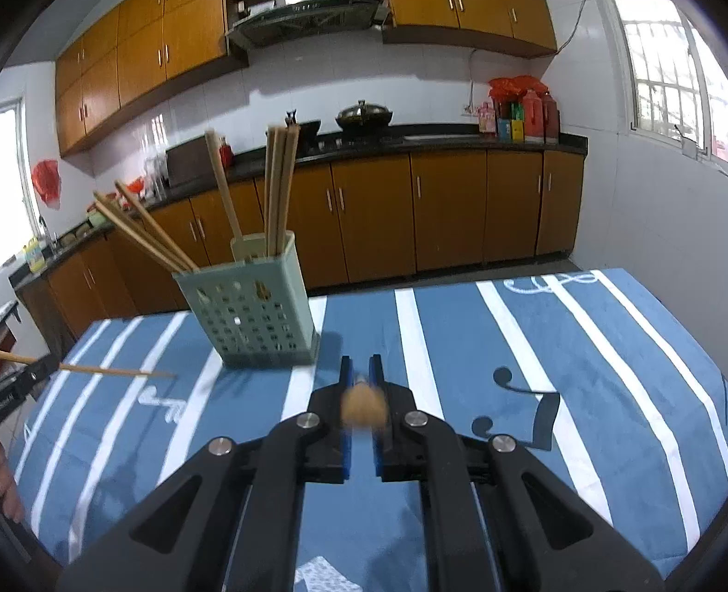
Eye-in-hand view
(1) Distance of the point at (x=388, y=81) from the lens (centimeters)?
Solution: roughly 145 centimeters
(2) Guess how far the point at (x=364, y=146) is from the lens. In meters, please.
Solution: roughly 1.25 meters
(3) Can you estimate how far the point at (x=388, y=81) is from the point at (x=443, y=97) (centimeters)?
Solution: roughly 38 centimeters
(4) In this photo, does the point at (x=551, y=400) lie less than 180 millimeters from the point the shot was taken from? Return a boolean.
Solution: false
